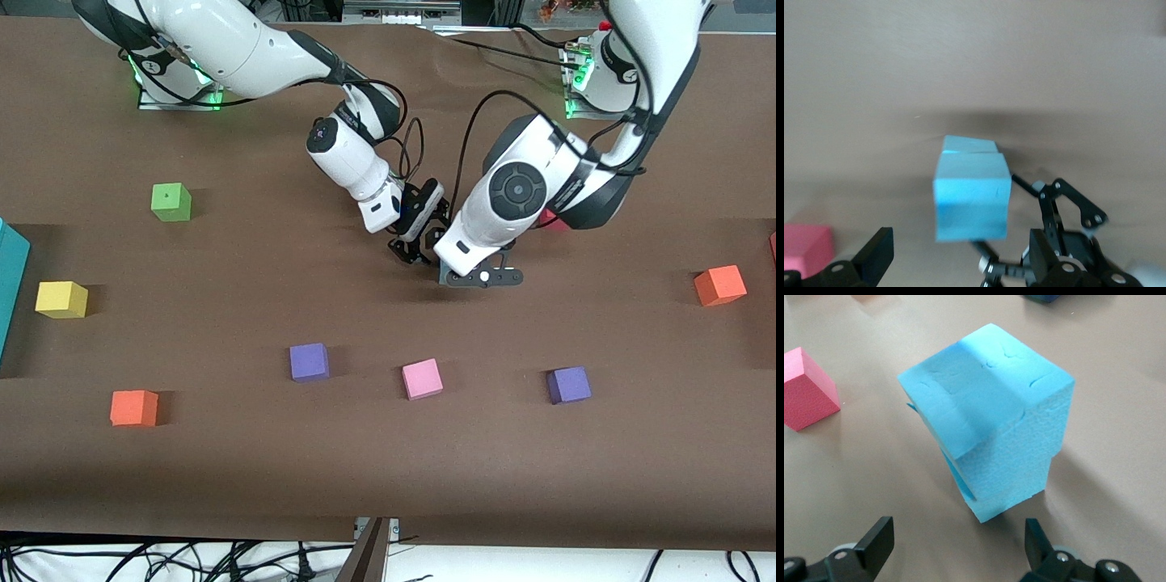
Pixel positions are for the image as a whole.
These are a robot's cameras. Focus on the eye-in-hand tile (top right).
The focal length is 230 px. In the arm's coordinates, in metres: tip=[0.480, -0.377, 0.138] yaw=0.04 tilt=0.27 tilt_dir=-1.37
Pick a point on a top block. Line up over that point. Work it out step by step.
Top block: pixel (972, 204)
Where the gripper would land: (962, 212)
Error right in the image ~ 0.008 m
Error up in the image ~ 0.007 m
Image right, in the arm's axes = (cos(yaw), sin(yaw)) = (cos(0.04), sin(0.04)) = (0.999, 0.040)
Image up, in the arm's axes = (-sin(yaw), cos(yaw)) = (-0.040, 0.999)
Move = error right * image right + error up * image up = 0.008 * (0.999, 0.040) + 0.007 * (-0.040, 0.999) = (0.008, 0.007) m
Goal = tip + move = (0.480, -0.377) + (0.008, 0.007) = (0.488, -0.370) m
Distance to move = sqrt(0.008**2 + 0.007**2) = 0.011 m
Lined up before moving (within 0.02 m)? 0.011 < 0.02, so yes
